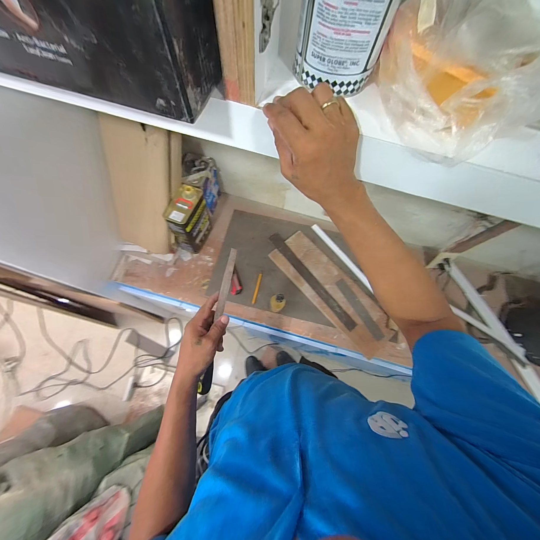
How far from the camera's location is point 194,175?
35.96 inches

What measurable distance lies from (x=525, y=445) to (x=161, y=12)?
442mm

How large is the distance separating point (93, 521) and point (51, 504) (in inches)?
6.80

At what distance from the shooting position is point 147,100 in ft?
0.833

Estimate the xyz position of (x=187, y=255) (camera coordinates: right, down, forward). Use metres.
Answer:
(-0.377, -0.067, 1.058)

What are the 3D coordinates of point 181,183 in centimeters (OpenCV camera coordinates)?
(-33.5, -32.6, 86.9)

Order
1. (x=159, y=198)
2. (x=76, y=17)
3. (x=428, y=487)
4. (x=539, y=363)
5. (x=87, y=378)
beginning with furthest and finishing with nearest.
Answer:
(x=87, y=378), (x=539, y=363), (x=159, y=198), (x=76, y=17), (x=428, y=487)

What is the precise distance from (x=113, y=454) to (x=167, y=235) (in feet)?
3.707

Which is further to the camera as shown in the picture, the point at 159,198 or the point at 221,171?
the point at 221,171

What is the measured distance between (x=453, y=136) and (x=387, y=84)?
0.097 m

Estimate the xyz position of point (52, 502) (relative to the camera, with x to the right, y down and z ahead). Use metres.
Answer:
(-0.835, 0.893, 0.886)

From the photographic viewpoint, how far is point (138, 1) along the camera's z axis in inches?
6.86

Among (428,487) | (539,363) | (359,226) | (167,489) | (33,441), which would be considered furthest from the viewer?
(33,441)

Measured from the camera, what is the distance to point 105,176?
0.805m

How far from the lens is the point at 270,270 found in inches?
41.55

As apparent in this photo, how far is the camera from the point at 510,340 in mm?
917

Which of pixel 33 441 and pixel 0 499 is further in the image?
pixel 33 441

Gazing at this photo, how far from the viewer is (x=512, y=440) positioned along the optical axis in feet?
0.618

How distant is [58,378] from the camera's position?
1.575 meters

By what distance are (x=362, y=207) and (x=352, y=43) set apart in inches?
6.83

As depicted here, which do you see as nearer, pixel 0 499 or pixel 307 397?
pixel 307 397

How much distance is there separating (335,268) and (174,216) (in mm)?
698

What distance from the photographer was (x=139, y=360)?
160.0cm
